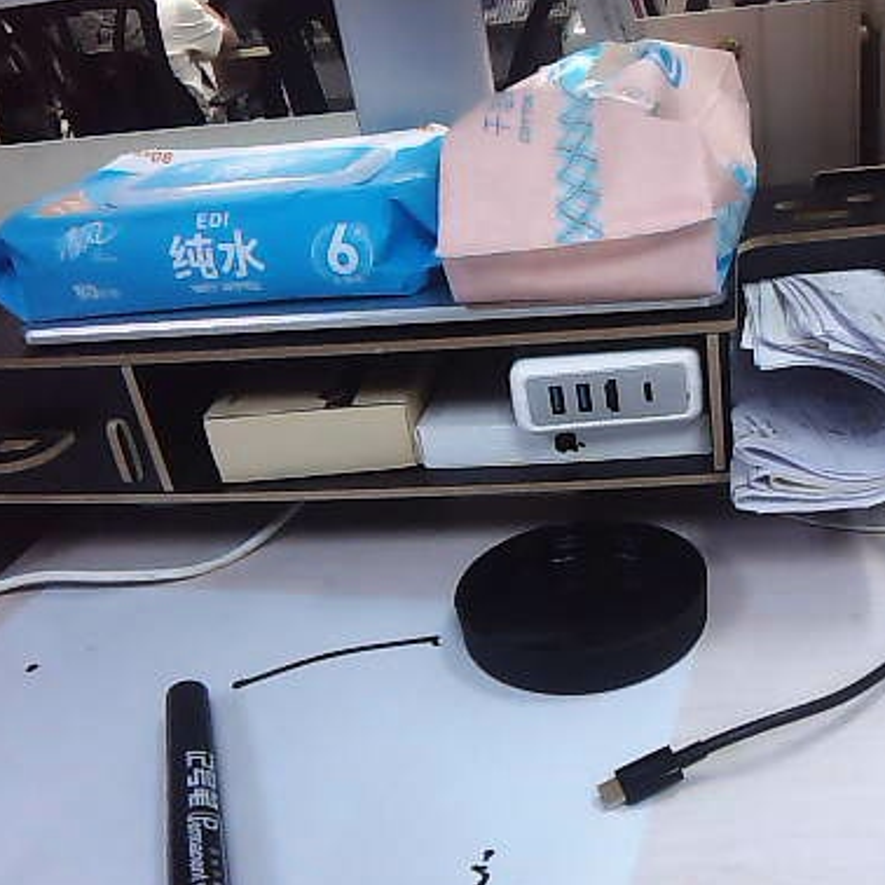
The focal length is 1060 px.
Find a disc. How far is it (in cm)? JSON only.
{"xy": [581, 607], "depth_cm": 41.4}
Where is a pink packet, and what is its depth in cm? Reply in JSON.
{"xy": [598, 162], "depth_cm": 40.3}
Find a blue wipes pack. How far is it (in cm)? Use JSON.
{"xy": [214, 230], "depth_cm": 42.4}
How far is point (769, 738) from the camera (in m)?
0.353
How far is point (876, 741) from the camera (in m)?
0.346
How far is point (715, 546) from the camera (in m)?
0.466
